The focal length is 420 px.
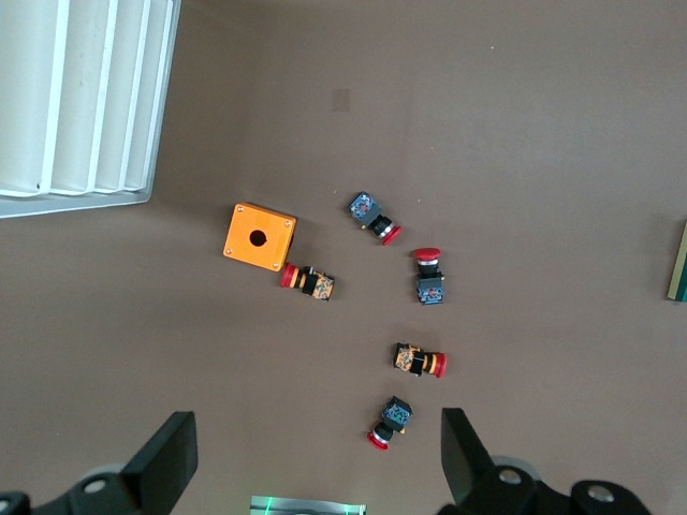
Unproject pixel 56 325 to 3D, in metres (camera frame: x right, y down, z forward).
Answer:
(-0.442, 0.097, 0.628)

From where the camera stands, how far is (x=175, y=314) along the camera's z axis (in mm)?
626

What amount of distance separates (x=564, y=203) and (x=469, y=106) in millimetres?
196

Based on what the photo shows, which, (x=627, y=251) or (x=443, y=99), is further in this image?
(x=627, y=251)

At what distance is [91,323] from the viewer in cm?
62.7

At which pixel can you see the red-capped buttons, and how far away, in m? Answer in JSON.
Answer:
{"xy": [407, 415], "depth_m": 0.636}

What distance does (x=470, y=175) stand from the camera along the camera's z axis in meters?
0.589

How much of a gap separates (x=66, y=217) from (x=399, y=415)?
0.573 m

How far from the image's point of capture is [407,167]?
58.6cm

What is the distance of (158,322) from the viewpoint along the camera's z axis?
2.060 feet

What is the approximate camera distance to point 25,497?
0.100m

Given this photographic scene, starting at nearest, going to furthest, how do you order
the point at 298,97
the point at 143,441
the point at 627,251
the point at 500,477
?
the point at 500,477 < the point at 298,97 < the point at 627,251 < the point at 143,441

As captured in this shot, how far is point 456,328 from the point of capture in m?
0.633

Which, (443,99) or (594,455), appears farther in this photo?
(594,455)

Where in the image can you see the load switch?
[678, 264]

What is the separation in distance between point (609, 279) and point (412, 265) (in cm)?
29.8

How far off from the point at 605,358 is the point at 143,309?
717 mm

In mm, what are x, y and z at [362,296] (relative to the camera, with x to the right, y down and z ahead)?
(23, 52, 622)

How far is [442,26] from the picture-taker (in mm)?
550
